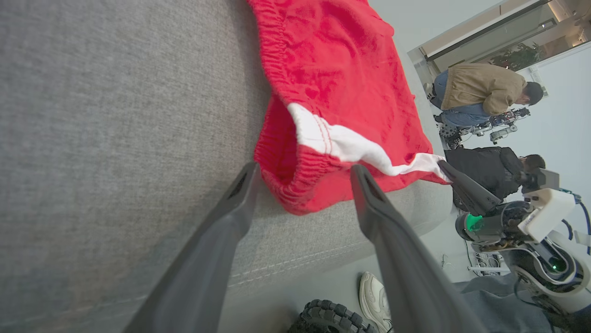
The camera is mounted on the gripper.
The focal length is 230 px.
Q1. what depth is the spot at pixel (107, 66) at
(Unit: centimetres)
A1. 8.1 cm

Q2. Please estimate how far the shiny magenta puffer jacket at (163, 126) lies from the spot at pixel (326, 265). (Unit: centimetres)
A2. I can't see the shiny magenta puffer jacket here.

Q3. What's the z-distance of the spot at pixel (519, 125) from the camera in centimetres?
A3. 219.8 cm

Q4. Work out how far the pale shoe is from the camera's viewpoint. (Unit: centimetres)
A4. 62.3 cm

Q5. In this image, is the tan jacket over 350 cm away from the camera?
A5. No

